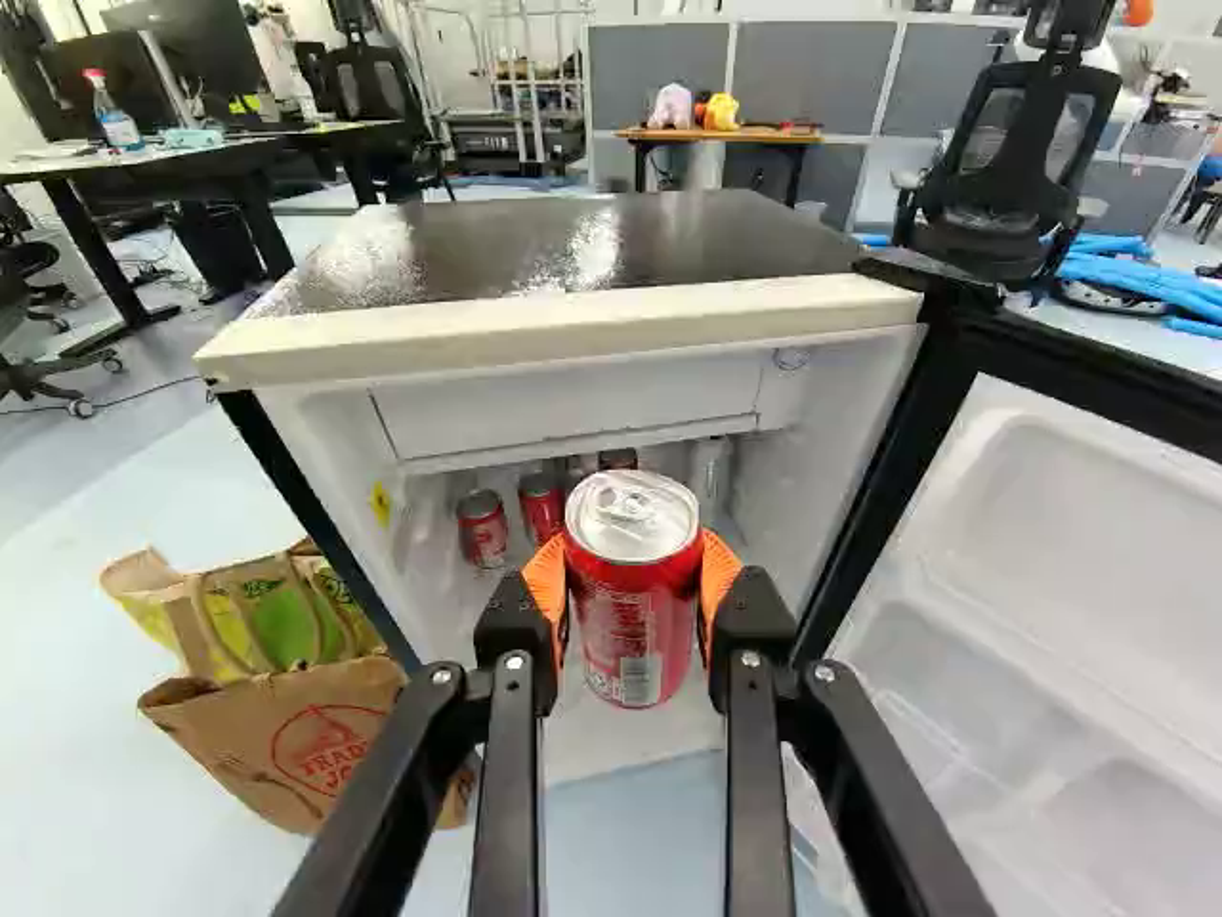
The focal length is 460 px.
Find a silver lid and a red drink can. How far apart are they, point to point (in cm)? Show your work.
Silver lid: pixel (631, 516), depth ≈ 17.6 cm
Red drink can: pixel (541, 495), depth ≈ 59.0 cm
Difference in the image plane ≈ 11.5 cm
Depth difference = 59.0 - 17.6 = 41.4 cm
Distance = √(difference in the image plane² + depth difference²) = √(11.5² + 41.4²) = 43.0 cm
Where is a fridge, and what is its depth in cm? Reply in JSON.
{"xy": [978, 491], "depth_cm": 28.0}
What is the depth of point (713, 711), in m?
0.810
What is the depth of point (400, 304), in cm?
28.6
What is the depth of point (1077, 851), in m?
0.301
